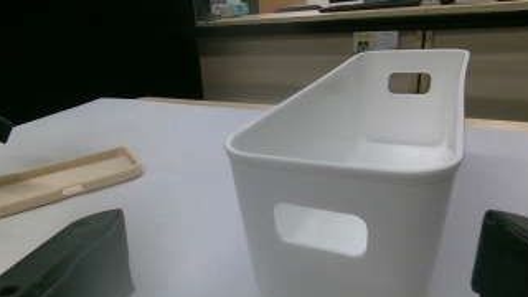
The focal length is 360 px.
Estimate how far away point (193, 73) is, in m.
1.46
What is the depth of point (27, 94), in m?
1.33
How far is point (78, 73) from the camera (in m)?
1.50
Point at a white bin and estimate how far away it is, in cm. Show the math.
Position in the image: (355, 190)
Edges: (236, 186), (449, 194)
Span in the image = sqrt((449 - 236)^2 + (194 - 186)^2) = 213 px
True span ≈ 8.5 cm
Depth = focal length * true span / span in the image = 360 * 8.5 / 213 = 14.4 cm
